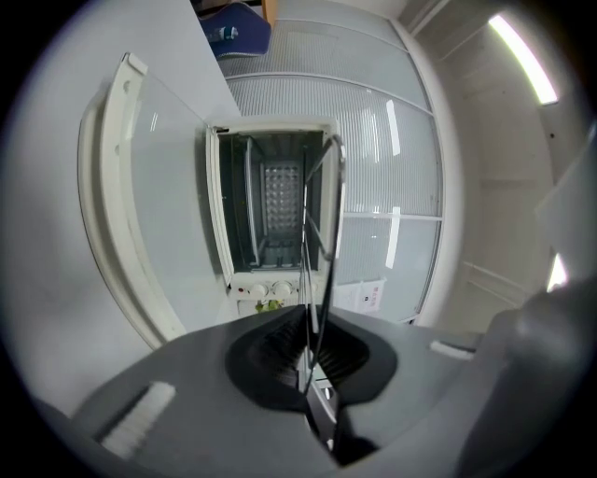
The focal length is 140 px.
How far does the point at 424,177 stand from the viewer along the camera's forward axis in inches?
36.29

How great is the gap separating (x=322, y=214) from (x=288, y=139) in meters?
0.186

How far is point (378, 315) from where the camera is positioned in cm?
110.5

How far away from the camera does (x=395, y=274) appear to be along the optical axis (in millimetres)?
1042

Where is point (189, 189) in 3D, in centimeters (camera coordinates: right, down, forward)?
(-19.2, -8.3, 19.9)

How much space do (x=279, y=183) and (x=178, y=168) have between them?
0.344 meters

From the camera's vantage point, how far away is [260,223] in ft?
1.624

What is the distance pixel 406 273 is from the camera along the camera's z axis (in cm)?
105.7

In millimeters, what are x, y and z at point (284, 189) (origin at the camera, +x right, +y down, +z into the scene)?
(-60, -168, 486)

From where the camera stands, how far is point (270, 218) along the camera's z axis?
20.33 inches

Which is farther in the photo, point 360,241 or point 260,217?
point 360,241

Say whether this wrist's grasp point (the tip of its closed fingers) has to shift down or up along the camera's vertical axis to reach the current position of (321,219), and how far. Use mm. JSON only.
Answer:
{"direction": "up", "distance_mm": 89}

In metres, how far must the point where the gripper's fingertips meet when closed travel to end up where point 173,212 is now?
0.222

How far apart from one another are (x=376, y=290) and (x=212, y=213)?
48.33 inches

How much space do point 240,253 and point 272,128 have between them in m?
0.298

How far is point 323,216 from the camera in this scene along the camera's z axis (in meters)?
0.285

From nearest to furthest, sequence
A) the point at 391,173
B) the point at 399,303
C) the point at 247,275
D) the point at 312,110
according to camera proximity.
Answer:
the point at 247,275 → the point at 312,110 → the point at 391,173 → the point at 399,303

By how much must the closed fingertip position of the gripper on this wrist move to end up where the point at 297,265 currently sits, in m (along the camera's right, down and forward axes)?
(-0.017, 0.020, 0.245)

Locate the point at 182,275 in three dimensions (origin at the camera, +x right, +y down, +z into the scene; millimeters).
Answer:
(-187, 62, 180)

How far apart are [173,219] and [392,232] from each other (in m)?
1.196

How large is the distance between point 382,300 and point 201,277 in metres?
1.334

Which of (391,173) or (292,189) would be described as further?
(391,173)

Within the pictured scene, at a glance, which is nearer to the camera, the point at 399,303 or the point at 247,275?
the point at 247,275

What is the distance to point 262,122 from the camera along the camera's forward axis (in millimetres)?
209

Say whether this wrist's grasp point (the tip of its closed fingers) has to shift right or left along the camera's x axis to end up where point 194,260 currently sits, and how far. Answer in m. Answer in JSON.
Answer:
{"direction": "left", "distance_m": 0.199}

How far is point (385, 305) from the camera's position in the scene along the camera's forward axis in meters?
1.095

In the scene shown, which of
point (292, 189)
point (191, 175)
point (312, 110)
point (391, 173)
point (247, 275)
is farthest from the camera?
point (391, 173)
